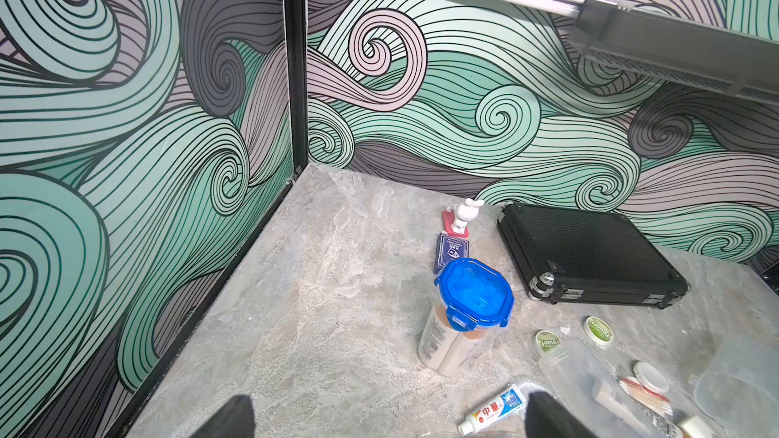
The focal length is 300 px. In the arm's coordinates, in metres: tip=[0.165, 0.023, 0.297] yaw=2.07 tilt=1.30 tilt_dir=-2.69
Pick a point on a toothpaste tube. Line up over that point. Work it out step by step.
Toothpaste tube: at (509, 402)
Spot straight below the gripper: below the picture
Error right in the picture ≈ 0.208 m
Error up in the picture ≈ 0.112 m
Picture right, in the arm's axes = (cos(yaw), sin(yaw)) = (cos(2.07), sin(2.07)) = (-0.479, 0.878)
Picture up, in the arm's axes = (-sin(yaw), cos(yaw)) = (-0.878, -0.479)
Move = error right × picture right + error up × picture up = 0.208 × (-0.479, 0.878) + 0.112 × (-0.878, -0.479) = (-0.198, 0.129) m
Goal = tip + move = (0.165, 0.023) + (-0.198, 0.129) = (-0.033, 0.152) m
Distance to move = √((-0.198)² + 0.129²) = 0.236 m
Lined up already (within 0.02 m)? 0.236 ≥ 0.02, so no
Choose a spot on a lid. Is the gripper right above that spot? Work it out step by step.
Lid: at (476, 292)
Spot straight below the gripper: below the picture
Error right in the picture ≈ 0.127 m
Error up in the picture ≈ 0.170 m
Picture right, in the arm's axes = (cos(yaw), sin(yaw)) = (cos(2.07), sin(2.07)) = (-0.479, 0.878)
Picture up, in the arm's axes = (-sin(yaw), cos(yaw)) = (-0.878, -0.479)
Move = error right × picture right + error up × picture up = 0.127 × (-0.479, 0.878) + 0.170 × (-0.878, -0.479) = (-0.210, 0.030) m
Goal = tip + move = (0.165, 0.023) + (-0.210, 0.030) = (-0.045, 0.053) m
Distance to move = √((-0.210)² + 0.030²) = 0.212 m
Lined up (within 0.02 m)? 0.212 ≥ 0.02, so no
